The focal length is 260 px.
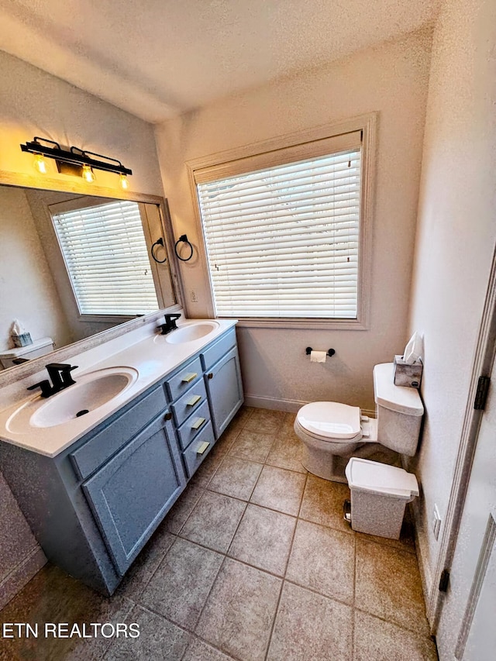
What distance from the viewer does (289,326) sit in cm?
206

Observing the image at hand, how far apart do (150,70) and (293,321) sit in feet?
5.77

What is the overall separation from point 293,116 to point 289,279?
103cm

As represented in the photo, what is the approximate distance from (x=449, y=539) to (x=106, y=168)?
2.40m

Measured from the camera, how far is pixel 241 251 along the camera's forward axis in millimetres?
2049

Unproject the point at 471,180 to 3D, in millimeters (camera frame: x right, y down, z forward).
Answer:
(692, -463, 792)

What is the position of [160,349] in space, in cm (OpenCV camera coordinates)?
(-58, 13, 169)

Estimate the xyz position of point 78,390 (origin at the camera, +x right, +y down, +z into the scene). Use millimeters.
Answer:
(-875, 308, 1322)

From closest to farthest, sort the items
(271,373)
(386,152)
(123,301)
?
(386,152) → (123,301) → (271,373)

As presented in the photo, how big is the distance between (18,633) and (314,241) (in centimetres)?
253

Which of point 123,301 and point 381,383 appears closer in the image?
point 381,383

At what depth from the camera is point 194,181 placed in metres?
1.98

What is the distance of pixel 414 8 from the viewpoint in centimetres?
119

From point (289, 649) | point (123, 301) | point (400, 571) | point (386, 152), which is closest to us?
point (289, 649)

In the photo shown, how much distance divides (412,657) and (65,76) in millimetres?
3064

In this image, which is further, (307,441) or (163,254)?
(163,254)

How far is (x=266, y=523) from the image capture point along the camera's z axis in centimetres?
143

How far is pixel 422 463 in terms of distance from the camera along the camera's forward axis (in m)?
1.24

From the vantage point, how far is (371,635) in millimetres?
989

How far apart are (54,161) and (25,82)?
34 cm

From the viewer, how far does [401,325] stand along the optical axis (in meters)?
1.76

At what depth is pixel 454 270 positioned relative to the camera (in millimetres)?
911

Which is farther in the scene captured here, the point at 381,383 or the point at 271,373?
the point at 271,373
